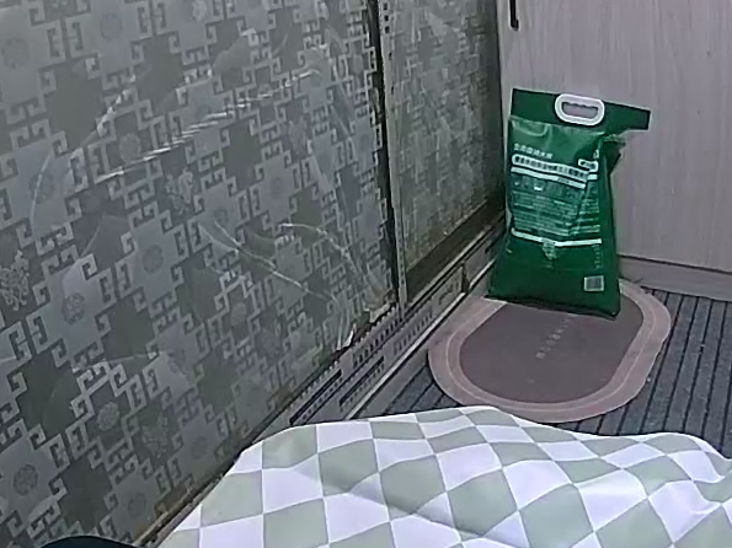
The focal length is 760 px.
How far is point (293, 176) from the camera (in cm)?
92.7
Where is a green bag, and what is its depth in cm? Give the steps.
Location: (564, 143)
Endpoints: (549, 304), (582, 96)
Size in pixels = √((582 − 549)² + (304 − 96)²) = 211 px
Physical size ≈ 41.5 cm
Distance from the camera = focal length × physical size ÷ size in pixels = 760 × 41.5 ÷ 211 = 149.5 cm
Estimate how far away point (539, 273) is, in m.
1.443
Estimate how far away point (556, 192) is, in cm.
139.8
